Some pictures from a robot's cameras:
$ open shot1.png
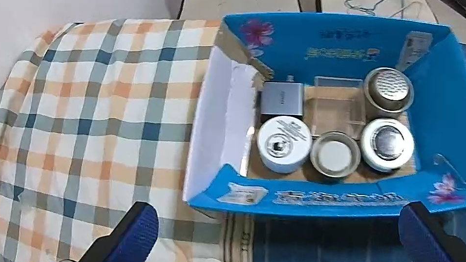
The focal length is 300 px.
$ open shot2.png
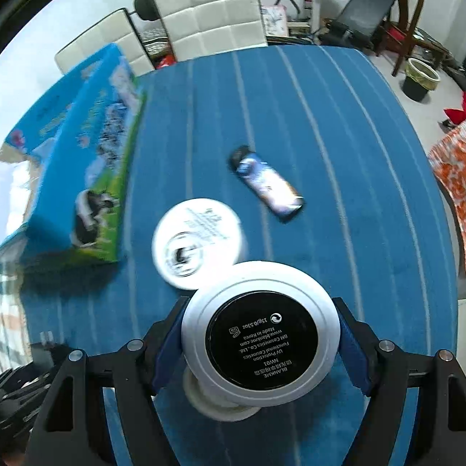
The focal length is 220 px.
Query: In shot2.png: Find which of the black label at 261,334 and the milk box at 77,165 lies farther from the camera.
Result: milk box
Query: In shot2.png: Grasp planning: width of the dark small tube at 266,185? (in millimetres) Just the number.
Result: 28
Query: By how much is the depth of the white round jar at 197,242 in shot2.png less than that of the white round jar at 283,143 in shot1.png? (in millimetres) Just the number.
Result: 217
